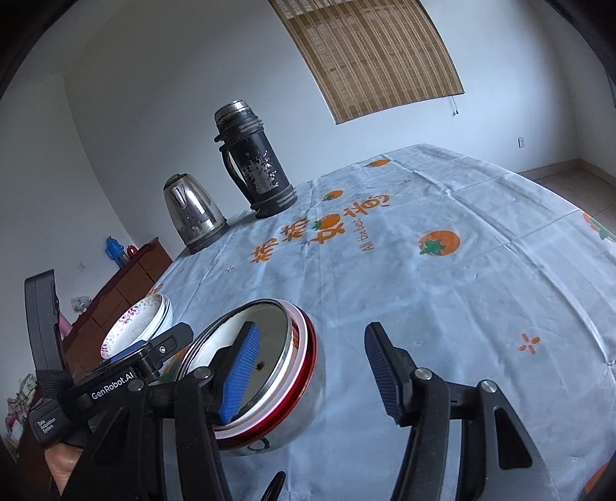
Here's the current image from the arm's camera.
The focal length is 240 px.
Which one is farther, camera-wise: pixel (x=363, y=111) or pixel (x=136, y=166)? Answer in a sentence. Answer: Measured from the camera, the farther of pixel (x=363, y=111) and pixel (x=136, y=166) is pixel (x=136, y=166).
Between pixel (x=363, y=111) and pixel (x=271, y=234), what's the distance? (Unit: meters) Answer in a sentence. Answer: The estimated distance from pixel (x=271, y=234) to pixel (x=363, y=111) is 1.60 metres.
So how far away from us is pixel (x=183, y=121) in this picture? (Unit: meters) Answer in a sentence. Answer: The distance between the lens and pixel (x=183, y=121) is 1.56 metres.
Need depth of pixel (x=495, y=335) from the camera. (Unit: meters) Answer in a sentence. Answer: Looking through the camera, pixel (x=495, y=335) is about 0.14 metres away.
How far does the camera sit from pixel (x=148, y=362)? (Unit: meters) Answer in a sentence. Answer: The camera depth at pixel (x=148, y=362) is 0.12 metres.
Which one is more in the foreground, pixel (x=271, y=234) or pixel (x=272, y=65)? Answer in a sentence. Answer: Of pixel (x=271, y=234) and pixel (x=272, y=65), the camera is closer to pixel (x=271, y=234).
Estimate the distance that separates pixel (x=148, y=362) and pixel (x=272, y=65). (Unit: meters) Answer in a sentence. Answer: The Euclidean distance from pixel (x=148, y=362) to pixel (x=272, y=65) measures 1.99 metres.
